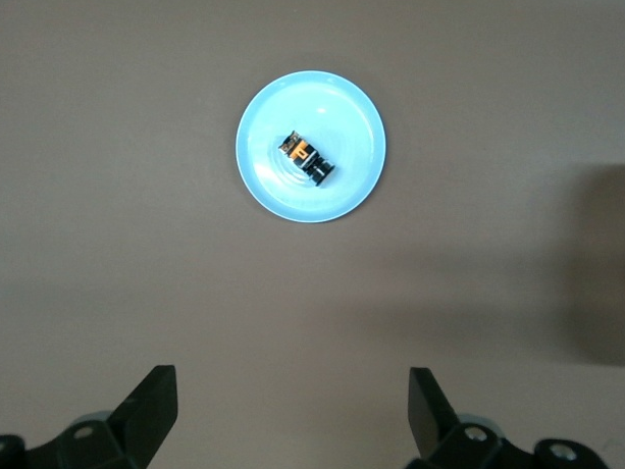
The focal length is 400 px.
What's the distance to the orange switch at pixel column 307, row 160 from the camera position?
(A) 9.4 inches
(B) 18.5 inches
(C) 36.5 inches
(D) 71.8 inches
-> (B)
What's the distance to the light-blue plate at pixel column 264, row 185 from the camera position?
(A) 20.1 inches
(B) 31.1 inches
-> (A)
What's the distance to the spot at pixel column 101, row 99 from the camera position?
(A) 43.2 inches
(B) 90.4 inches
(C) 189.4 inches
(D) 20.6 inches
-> (D)
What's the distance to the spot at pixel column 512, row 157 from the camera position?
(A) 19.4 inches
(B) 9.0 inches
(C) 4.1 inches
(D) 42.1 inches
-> (A)
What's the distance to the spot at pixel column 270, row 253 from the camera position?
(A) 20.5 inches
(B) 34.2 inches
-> (A)
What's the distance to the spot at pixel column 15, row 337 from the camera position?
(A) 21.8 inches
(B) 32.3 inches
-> (A)
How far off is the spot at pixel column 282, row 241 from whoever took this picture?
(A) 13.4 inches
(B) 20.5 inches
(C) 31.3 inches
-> (B)
